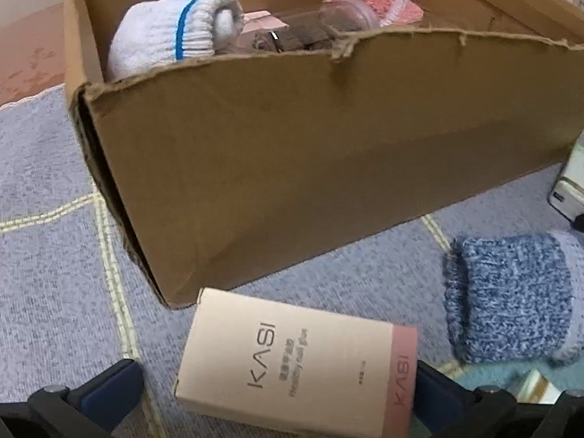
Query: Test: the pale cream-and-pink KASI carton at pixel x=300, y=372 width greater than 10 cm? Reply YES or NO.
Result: NO
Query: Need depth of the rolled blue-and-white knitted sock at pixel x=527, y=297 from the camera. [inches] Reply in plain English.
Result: From the lens, the rolled blue-and-white knitted sock at pixel x=527, y=297 is about 5.2 in away.
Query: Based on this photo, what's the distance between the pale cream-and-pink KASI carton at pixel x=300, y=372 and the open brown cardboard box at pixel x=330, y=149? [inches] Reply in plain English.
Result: The open brown cardboard box at pixel x=330, y=149 lies at a distance from the pale cream-and-pink KASI carton at pixel x=300, y=372 of about 2.8 in.
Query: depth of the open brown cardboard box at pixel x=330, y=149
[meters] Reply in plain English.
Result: The camera is separated from the open brown cardboard box at pixel x=330, y=149 by 0.117 m.
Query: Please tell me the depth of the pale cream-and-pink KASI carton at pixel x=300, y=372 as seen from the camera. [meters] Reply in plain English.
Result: The pale cream-and-pink KASI carton at pixel x=300, y=372 is at a depth of 0.125 m.
